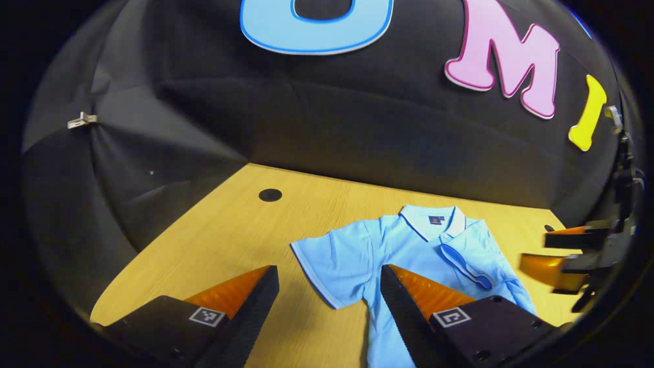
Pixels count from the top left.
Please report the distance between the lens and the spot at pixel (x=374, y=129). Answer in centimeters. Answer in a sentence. Measured from the camera, the spot at pixel (x=374, y=129) is 40.7 cm away.
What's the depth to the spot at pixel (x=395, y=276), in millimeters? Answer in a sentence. Measured from the camera, the spot at pixel (x=395, y=276) is 130 mm away.
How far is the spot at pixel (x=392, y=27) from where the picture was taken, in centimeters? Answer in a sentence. From the viewpoint of this photo, the spot at pixel (x=392, y=27) is 24.7 cm away.
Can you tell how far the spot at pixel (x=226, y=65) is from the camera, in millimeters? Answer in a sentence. The z-distance from the camera to the spot at pixel (x=226, y=65) is 337 mm.
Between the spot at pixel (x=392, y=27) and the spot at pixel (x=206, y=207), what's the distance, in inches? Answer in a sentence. The spot at pixel (x=206, y=207) lies at a distance from the spot at pixel (x=392, y=27) of about 20.9 in.
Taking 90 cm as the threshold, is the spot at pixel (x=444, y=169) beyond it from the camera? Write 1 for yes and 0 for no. 0
